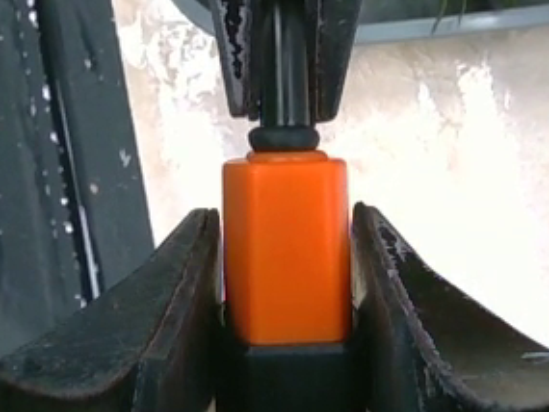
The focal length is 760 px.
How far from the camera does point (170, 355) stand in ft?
0.26

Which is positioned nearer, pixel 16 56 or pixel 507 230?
pixel 507 230

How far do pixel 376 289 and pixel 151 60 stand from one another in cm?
31.3

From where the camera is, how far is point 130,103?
0.40 m

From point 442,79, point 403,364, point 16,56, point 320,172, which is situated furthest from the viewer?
point 16,56

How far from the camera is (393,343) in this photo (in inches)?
3.37

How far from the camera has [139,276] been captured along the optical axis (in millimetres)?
105

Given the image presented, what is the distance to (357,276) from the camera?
12.2 centimetres

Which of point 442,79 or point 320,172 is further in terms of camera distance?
point 442,79

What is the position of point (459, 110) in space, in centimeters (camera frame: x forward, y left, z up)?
(37.3, -9.2, 4.8)

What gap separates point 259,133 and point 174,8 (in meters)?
0.29

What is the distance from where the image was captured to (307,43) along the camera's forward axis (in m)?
0.12

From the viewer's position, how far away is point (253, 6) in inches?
4.39

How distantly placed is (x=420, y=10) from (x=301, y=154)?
0.25m

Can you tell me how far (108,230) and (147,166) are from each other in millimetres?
39

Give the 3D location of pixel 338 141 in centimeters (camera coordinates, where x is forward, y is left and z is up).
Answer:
(38.2, -3.2, 3.3)

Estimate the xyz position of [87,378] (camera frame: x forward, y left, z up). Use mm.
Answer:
(70, 17, -15)

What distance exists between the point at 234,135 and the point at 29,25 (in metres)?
0.12

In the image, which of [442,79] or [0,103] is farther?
[0,103]

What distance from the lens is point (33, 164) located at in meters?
0.40

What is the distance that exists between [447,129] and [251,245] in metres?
0.28

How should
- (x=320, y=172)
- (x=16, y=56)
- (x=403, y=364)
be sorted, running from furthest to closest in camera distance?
(x=16, y=56) > (x=320, y=172) > (x=403, y=364)

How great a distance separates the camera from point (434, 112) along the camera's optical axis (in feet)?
1.23
